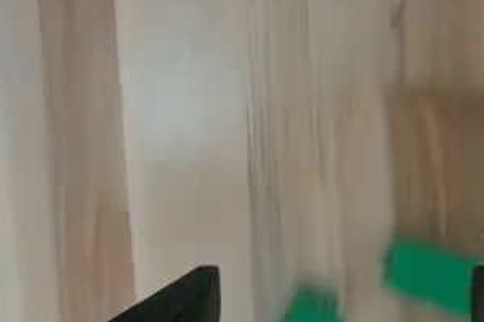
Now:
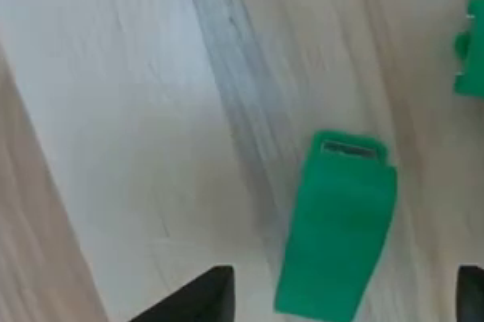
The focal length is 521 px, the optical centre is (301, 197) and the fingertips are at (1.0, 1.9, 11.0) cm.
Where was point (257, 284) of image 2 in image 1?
out of view
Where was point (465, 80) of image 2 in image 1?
[386, 281]
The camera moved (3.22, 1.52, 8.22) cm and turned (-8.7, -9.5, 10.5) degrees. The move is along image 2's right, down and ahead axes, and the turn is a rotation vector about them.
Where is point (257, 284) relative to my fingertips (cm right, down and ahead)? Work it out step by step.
Match in image 1: out of view, so can't triangulate
Depth ≈ 12.5 cm
Right of the camera = (x - centre x) × depth / focal length = (257 - 301) × 12.5 / 521 = -1.1 cm
Down from the camera = (y - centre y) × depth / focal length = (284 - 197) × 12.5 / 521 = 2.1 cm
From the fingertips = (right, down, depth) - fingertips = (-1.1, 2.1, 12.5) - (1.0, 1.9, 11.0) = (-2.1, 0.2, 1.5) cm
Between the fingers? maybe
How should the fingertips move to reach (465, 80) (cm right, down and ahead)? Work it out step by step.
Match in image 1: (386, 281)
Lens distortion: small
With the camera's turn undone = (386, 281) rotated by (8.7, 9.5, -10.5) degrees = (484, 178)
Disparity in y = 178 - 80 = 98 px
Pixels from centre = 178 - 197 = -19 px
Depth = (focal length × move down - pixels from centre × move ahead) / disparity = (521 × 1.52 - (-19) × 8.22) / 98 = (791.92 - (-156.18)) / 98 = 948.1 / 98 = 9.7 cm
Right of the camera = (x - centre x) × depth / focal length = (465 - 301) × 9.7 / 521 = 3.1 cm
Down from the camera = (y - centre y) × depth / focal length = (80 - 197) × 9.7 / 521 = -2.2 cm
From the fingertips = (right, down, depth) - fingertips = (3.1, -2.2, 9.7) - (1.0, 1.9, 11.0) = (2.1, -4.1, -1.3) cm
Between the fingers? no
